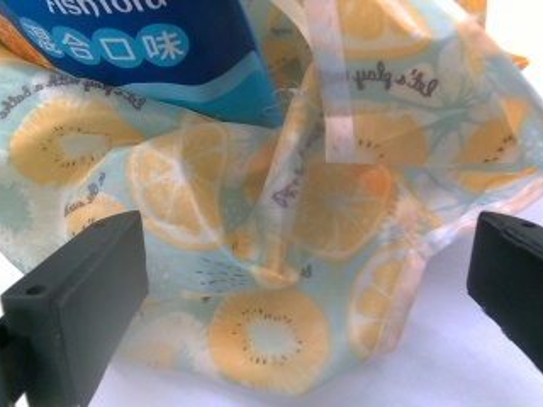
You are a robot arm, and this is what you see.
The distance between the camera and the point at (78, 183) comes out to 0.148 meters.
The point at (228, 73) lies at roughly 0.132 meters from the camera.
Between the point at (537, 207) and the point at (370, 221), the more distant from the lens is the point at (537, 207).
